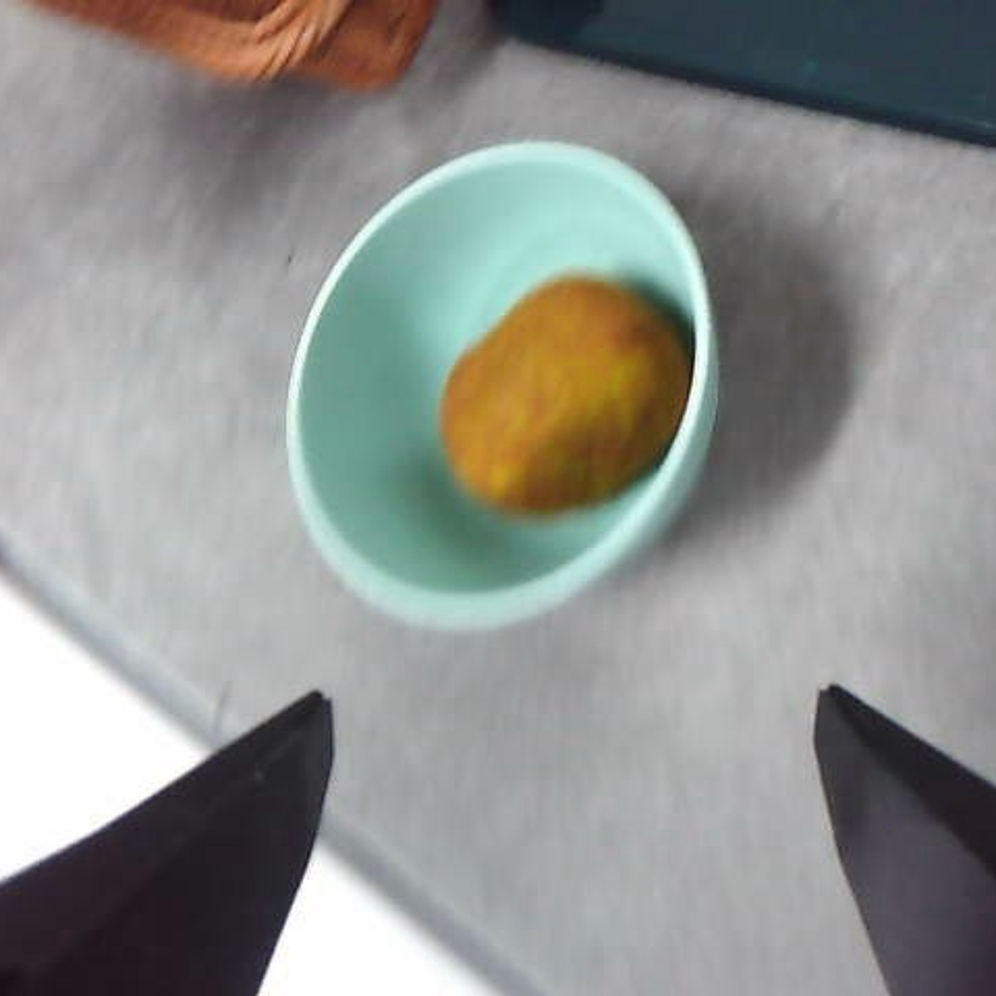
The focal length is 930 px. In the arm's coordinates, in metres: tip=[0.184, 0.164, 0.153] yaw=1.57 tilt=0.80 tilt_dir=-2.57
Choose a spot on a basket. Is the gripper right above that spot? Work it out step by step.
Basket: pixel (349, 42)
Spot straight below the gripper: (823, 744)
Gap right in the image ≈ -0.124 m
Gap up in the image ≈ 0.216 m
Image right, in the arm's axes = (cos(yaw), sin(yaw)) = (cos(1.57), sin(1.57)) = (0.001, 1.000)
Image up, in the arm's axes = (-sin(yaw), cos(yaw)) = (-1.000, 0.001)
Move = gap right * image right + gap up * image up = -0.124 * (0.001, 1.000) + 0.216 * (-1.000, 0.001) = (-0.216, -0.124) m
New position = tip + move = (0.184, 0.164) + (-0.216, -0.124) = (-0.032, 0.040) m
Length of the move = sqrt((-0.216)^2 + (-0.124)^2) = 0.249 m
Lined up (within 0.02 m)? 0.249 >= 0.02, so no
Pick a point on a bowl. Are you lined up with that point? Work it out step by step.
Bowl: pixel (501, 218)
Spot straight below the gripper: (823, 744)
Gap right in the image ≈ -0.072 m
Gap up in the image ≈ 0.143 m
Image right, in the arm's axes = (cos(yaw), sin(yaw)) = (cos(1.57), sin(1.57)) = (0.001, 1.000)
Image up, in the arm's axes = (-sin(yaw), cos(yaw)) = (-1.000, 0.001)
Move = gap right * image right + gap up * image up = -0.072 * (0.001, 1.000) + 0.143 * (-1.000, 0.001) = (-0.143, -0.072) m
New position = tip + move = (0.184, 0.164) + (-0.143, -0.072) = (0.041, 0.092) m
Length of the move = sqrt((-0.143)^2 + (-0.072)^2) = 0.160 m
Lined up (within 0.02 m)? 0.160 >= 0.02, so no
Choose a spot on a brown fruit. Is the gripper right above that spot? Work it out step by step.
Brown fruit: pixel (565, 403)
Spot straight below the gripper: (823, 744)
Gap right in the image ≈ -0.047 m
Gap up in the image ≈ 0.081 m
Image right, in the arm's axes = (cos(yaw), sin(yaw)) = (cos(1.57), sin(1.57)) = (0.001, 1.000)
Image up, in the arm's axes = (-sin(yaw), cos(yaw)) = (-1.000, 0.001)
Move = gap right * image right + gap up * image up = -0.047 * (0.001, 1.000) + 0.081 * (-1.000, 0.001) = (-0.081, -0.047) m
New position = tip + move = (0.184, 0.164) + (-0.081, -0.047) = (0.103, 0.117) m
Length of the move = sqrt((-0.081)^2 + (-0.047)^2) = 0.094 m
Lined up (within 0.02 m)? 0.094 >= 0.02, so no
